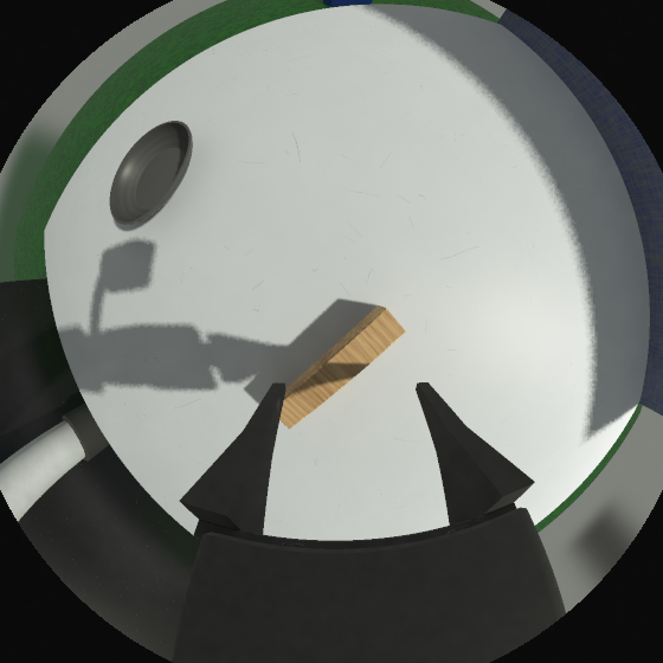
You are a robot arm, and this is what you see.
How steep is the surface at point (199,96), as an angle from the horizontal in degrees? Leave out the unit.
0
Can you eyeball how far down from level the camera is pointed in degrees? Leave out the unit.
80
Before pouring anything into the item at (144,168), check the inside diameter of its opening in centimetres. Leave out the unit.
9.4
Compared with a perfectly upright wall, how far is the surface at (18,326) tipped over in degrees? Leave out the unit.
0
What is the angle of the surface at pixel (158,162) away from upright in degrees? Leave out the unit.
89
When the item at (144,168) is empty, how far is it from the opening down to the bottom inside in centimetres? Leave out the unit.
2.1
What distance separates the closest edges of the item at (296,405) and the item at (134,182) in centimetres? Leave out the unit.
16.2
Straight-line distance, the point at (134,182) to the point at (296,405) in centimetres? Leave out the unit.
24.7
